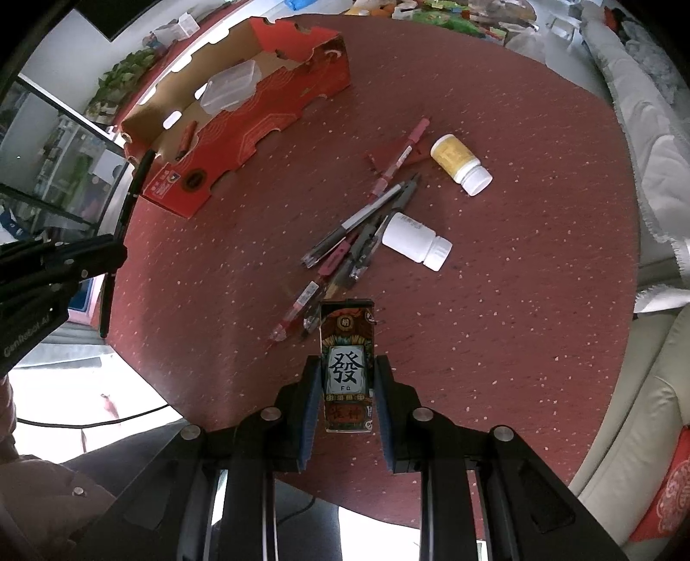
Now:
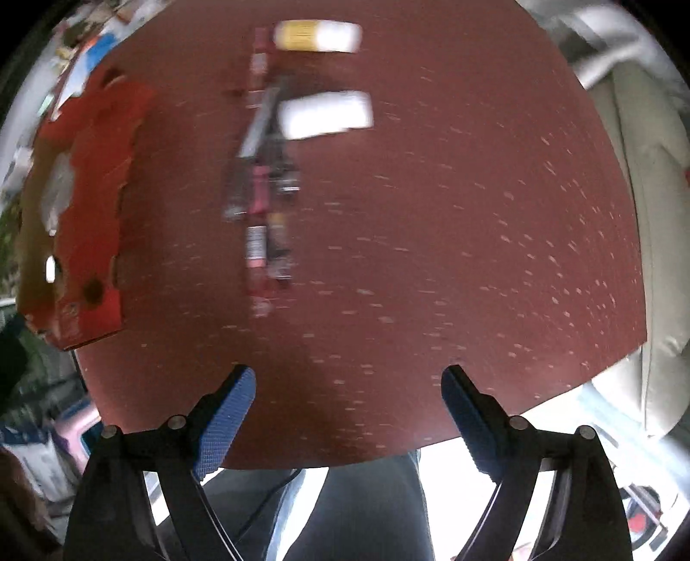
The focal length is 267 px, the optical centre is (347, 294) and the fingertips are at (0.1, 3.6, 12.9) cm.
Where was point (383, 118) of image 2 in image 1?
[450, 270]
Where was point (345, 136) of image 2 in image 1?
[415, 266]
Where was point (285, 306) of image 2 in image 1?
[295, 346]
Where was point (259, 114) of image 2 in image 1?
[375, 202]
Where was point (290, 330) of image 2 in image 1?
[286, 363]
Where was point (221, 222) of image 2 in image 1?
[297, 259]
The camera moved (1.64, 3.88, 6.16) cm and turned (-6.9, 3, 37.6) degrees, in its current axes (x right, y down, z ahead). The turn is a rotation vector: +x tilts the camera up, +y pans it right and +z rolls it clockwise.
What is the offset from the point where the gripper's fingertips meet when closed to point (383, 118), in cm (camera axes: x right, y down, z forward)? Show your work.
In image 1: (450, 270)
Lens distortion: too large to triangulate
Estimated depth ≈ 17.8 cm
Right of the camera ≈ 2.9 cm
Down from the camera ≈ -14.0 cm
Offset = (right, down, depth) - fingertips = (2.9, -14.0, 17.8) - (0.1, 3.6, 12.9) = (2.8, -17.6, 4.9) cm
Is that point where the fingertips would close? no
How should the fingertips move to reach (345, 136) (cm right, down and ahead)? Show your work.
In image 1: (415, 266)
Lens distortion: too large to triangulate
Estimated depth ≈ 18.2 cm
Right of the camera ≈ -0.2 cm
Down from the camera ≈ -12.3 cm
Offset = (right, down, depth) - fingertips = (-0.2, -12.3, 18.2) - (0.1, 3.6, 12.9) = (-0.3, -15.9, 5.3) cm
Is that point where the fingertips would close? no
